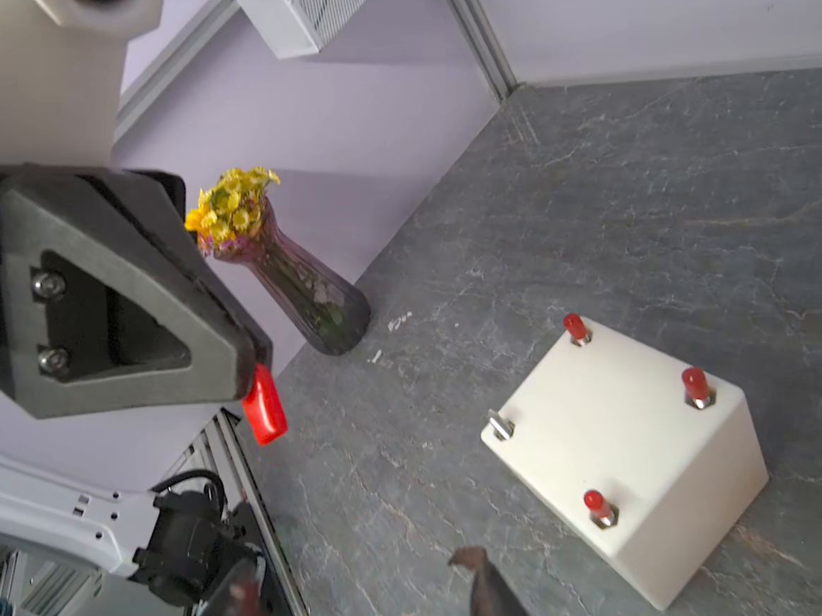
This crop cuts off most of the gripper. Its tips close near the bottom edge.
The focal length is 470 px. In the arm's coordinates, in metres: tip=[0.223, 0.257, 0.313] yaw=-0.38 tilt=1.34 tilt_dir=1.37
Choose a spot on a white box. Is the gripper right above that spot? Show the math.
White box: at (611, 433)
Going straight down, the gripper lands: below the picture
Error right in the picture: about 0.038 m
Error up in the picture: about 0.127 m
Picture right, in the arm's axes = (cos(yaw), sin(yaw)) = (cos(-0.38), sin(-0.38)) = (0.929, -0.371)
Picture up, in the arm's axes = (-sin(yaw), cos(yaw)) = (0.371, 0.929)
Move = error right * picture right + error up * picture up = 0.038 * (0.929, -0.371) + 0.127 * (0.371, 0.929) = (0.082, 0.104) m
Goal = tip + move = (0.223, 0.257) + (0.082, 0.104) = (0.305, 0.361) m
Distance to move = sqrt(0.082^2 + 0.104^2) = 0.132 m
Lined up (within 0.02 m)? 0.132 >= 0.02, so no
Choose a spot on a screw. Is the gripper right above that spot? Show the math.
Screw: at (48, 284)
Going straight down, the gripper lands: below the picture
Error right in the picture: about -0.046 m
Error up in the picture: about 0.057 m
Picture right, in the arm's axes = (cos(yaw), sin(yaw)) = (cos(-0.38), sin(-0.38)) = (0.929, -0.371)
Picture up, in the arm's axes = (-sin(yaw), cos(yaw)) = (0.371, 0.929)
Move = error right * picture right + error up * picture up = -0.046 * (0.929, -0.371) + 0.057 * (0.371, 0.929) = (-0.022, 0.070) m
Goal = tip + move = (0.223, 0.257) + (-0.022, 0.070) = (0.201, 0.327) m
Distance to move = sqrt((-0.022)^2 + 0.070^2) = 0.073 m
Lined up (within 0.02 m)? 0.073 >= 0.02, so no
